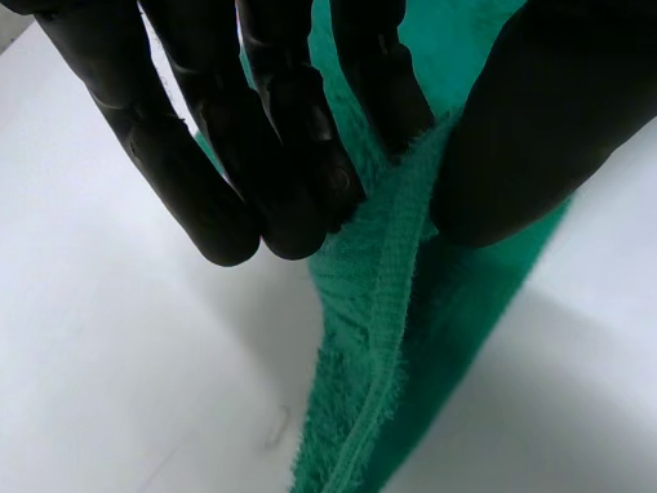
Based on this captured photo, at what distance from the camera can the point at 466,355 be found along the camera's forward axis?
159mm

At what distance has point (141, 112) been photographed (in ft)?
0.395

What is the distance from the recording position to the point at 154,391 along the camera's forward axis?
0.213 meters

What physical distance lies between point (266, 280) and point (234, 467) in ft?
0.245

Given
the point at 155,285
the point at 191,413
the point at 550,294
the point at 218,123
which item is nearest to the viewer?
the point at 218,123

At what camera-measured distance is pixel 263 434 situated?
0.184 meters

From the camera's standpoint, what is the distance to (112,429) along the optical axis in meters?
0.212

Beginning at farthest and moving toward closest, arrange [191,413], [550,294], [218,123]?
[191,413] > [550,294] > [218,123]

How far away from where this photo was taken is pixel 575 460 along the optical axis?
135 millimetres

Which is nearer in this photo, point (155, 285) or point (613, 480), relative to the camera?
point (613, 480)

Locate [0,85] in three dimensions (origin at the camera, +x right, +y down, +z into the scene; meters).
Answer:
(-0.314, -0.154, 0.500)

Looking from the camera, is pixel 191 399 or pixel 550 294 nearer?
pixel 550 294

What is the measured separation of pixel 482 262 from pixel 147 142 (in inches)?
4.35

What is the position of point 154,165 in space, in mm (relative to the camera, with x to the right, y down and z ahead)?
(-41, -19, 121)

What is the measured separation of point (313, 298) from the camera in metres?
0.202

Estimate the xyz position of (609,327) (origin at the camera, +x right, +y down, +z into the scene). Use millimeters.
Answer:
(84, 24, 146)

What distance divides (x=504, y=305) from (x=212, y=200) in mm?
98

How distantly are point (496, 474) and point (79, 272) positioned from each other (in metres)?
0.231

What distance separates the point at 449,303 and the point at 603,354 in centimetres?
4.8

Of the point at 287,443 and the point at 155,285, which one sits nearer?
the point at 287,443

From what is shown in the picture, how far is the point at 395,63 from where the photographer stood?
0.473ft

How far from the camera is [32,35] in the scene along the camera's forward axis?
0.538 metres

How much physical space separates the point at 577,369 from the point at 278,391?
4.12 inches
